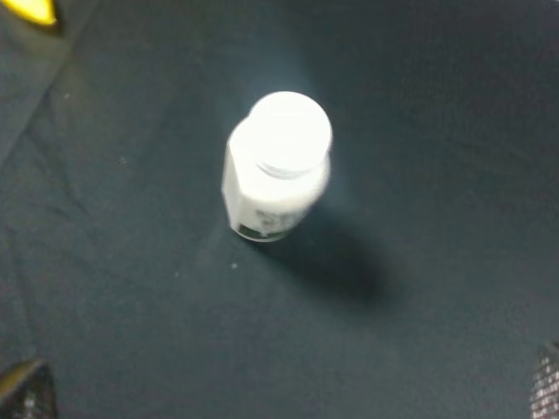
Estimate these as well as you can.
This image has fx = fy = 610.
Depth reading at the spot at pixel 104,241 (centimeters)? Leave out the unit. -> 42.6
Depth reading at the bottle @ 276,171 (centimeters)? Leave out the unit. -> 30.7
Depth reading at the spot at pixel 29,416 (centimeters)? Leave out the unit. -> 10.3
Depth reading at the spot at pixel 145,170 (centimeters)? Leave out the unit. -> 44.5
Depth reading at the spot at pixel 133,289 (centimeters)? Leave out the unit. -> 42.1
